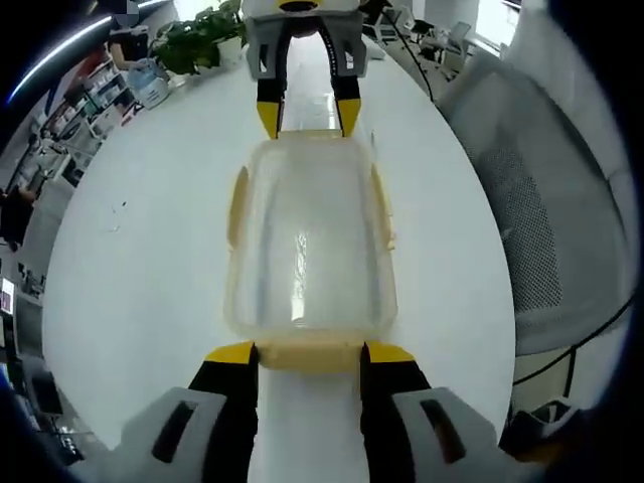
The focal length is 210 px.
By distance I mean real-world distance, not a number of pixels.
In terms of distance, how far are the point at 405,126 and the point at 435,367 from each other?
0.320 metres

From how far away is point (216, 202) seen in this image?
24.2cm

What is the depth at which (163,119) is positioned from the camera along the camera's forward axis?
0.400 m

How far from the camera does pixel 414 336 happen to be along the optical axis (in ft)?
0.537

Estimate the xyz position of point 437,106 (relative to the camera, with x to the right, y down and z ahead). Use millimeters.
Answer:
(232, -269, 303)

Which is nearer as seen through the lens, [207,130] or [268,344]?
[268,344]

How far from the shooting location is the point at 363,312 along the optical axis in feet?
0.533

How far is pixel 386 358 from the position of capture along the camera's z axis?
0.281 ft

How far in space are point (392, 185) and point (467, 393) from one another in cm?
24.4

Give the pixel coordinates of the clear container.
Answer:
(307, 247)

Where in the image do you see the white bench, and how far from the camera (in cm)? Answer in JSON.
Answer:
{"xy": [141, 252], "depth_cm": 22.7}

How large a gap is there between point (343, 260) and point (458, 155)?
243 millimetres

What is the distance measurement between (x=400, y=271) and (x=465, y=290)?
0.075 m

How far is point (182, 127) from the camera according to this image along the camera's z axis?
347mm

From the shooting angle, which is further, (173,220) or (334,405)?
(173,220)

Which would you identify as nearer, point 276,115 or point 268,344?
point 268,344

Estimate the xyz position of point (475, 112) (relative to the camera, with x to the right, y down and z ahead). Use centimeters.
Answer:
(26.9, -22.5, 23.6)

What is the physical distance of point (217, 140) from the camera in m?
0.299

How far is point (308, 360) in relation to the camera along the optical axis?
108mm
